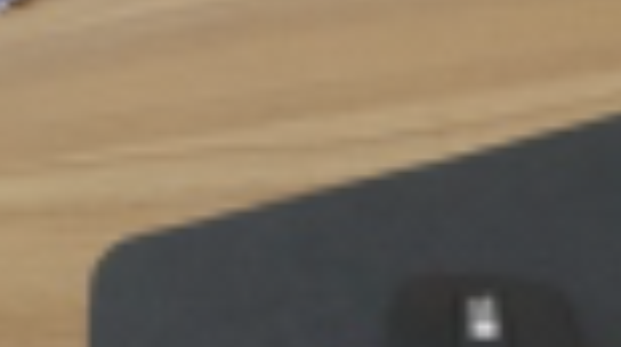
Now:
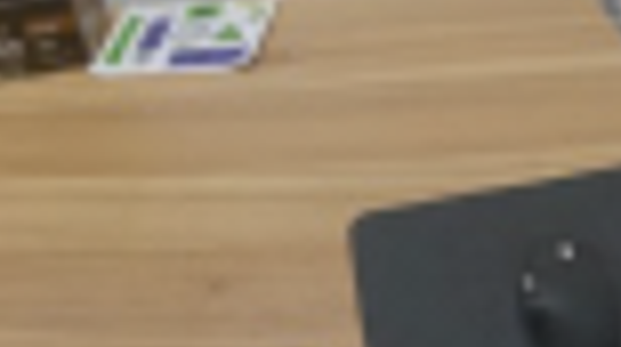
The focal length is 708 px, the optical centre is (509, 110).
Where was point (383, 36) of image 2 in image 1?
out of view
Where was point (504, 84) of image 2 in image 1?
out of view
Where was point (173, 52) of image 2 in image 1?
out of view
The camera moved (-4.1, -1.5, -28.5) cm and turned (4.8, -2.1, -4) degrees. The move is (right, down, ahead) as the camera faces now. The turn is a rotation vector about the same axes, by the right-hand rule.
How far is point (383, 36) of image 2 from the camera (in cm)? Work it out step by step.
In image 1: out of view, so can't triangulate
Depth by eye ≈ 72.8 cm
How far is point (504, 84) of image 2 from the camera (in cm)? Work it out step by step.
In image 1: out of view, so can't triangulate
Depth by eye ≈ 67.0 cm
